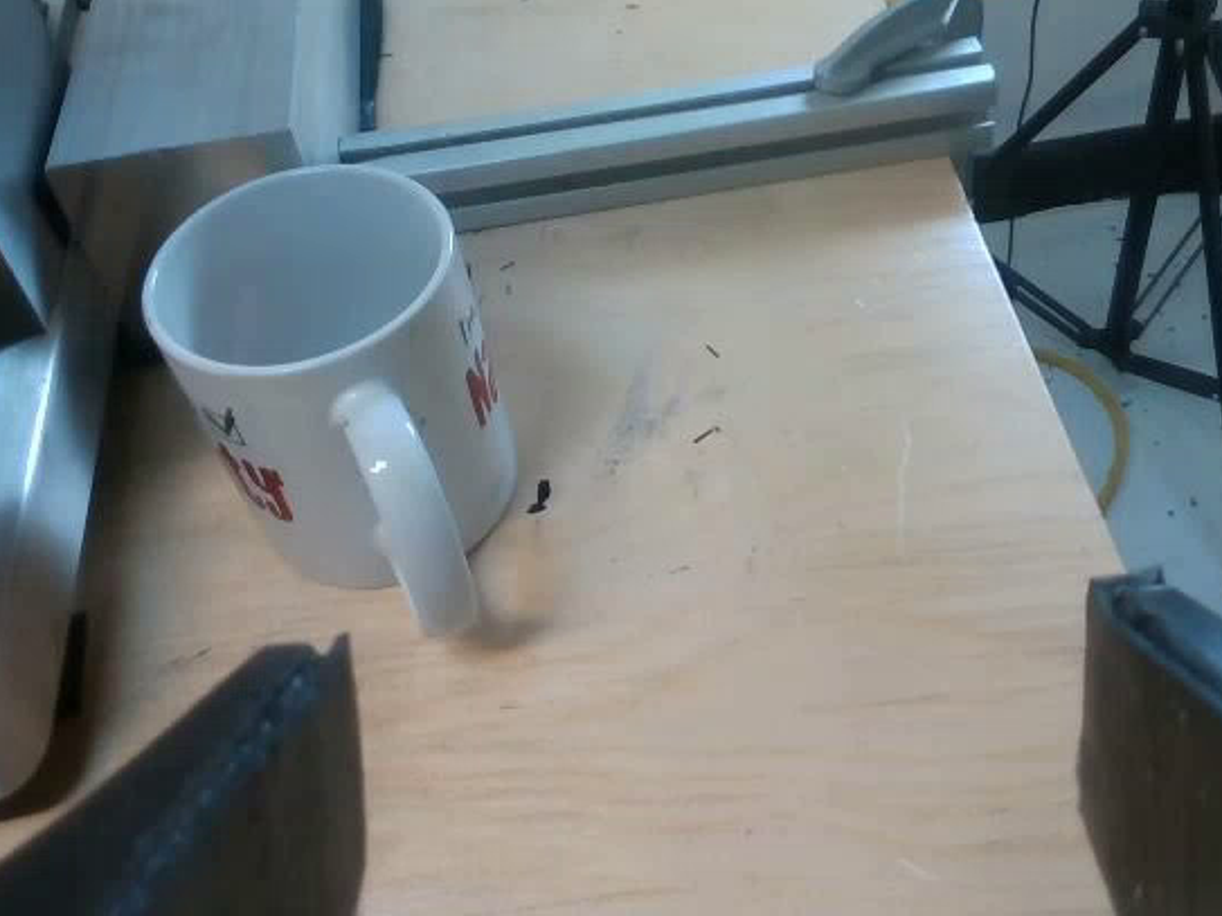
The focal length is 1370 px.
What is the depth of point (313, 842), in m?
0.099
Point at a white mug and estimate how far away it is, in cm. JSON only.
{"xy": [322, 379], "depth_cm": 33.6}
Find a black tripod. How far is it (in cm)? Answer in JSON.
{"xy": [1196, 91], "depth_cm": 113.5}
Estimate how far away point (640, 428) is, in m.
0.438
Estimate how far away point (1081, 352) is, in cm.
142.4
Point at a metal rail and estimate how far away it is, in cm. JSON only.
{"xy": [687, 129], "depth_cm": 49.0}
